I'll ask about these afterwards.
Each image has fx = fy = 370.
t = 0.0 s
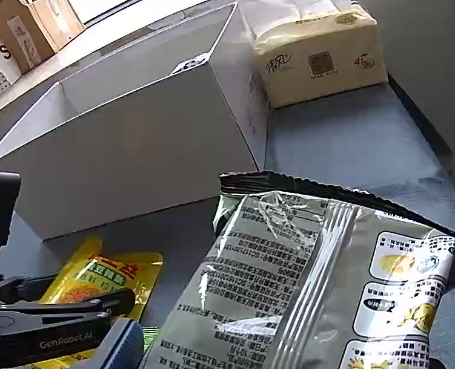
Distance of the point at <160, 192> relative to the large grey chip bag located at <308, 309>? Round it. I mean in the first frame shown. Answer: 26cm
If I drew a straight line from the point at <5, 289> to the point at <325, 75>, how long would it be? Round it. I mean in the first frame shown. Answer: 36cm
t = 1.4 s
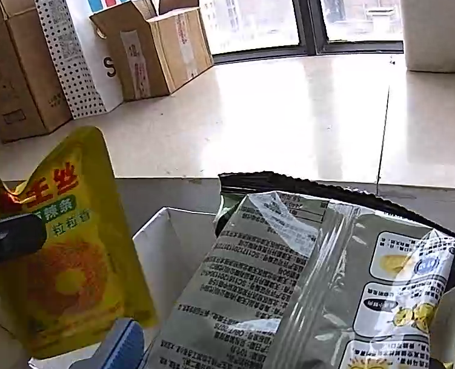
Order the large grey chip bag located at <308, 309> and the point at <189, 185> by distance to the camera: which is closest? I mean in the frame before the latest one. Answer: The large grey chip bag located at <308, 309>
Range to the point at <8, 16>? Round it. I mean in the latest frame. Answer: 62cm
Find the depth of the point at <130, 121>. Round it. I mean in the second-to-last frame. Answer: 29cm
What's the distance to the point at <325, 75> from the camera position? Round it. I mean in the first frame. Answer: 38cm
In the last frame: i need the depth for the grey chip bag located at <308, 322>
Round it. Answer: 9cm
